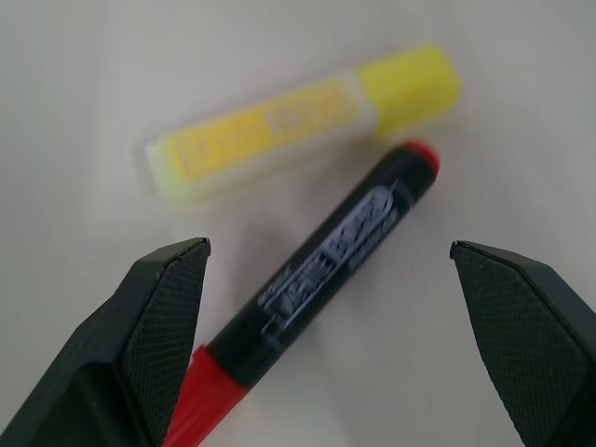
(1) Let me know the depth of the surface at column 198, row 211. (in m)
Solution: 0.125 meters.
(2) I need to know which is nearer the camera, the surface at column 471, row 287 or the surface at column 372, row 125.
Solution: The surface at column 471, row 287.
(3) Distance, the surface at column 183, row 159 to the surface at column 198, row 211? (in m)
Solution: 0.018 meters.
(4) What is the depth value of the surface at column 312, row 128? (in m)
Solution: 0.126 meters.
(5) Let me check the distance from the surface at column 352, row 113 to the surface at column 449, row 85. (in m)
Solution: 0.039 meters.
(6) Taking depth into account, what's the distance between the surface at column 312, row 128 and the surface at column 372, row 125? (in m)
Solution: 0.022 meters.
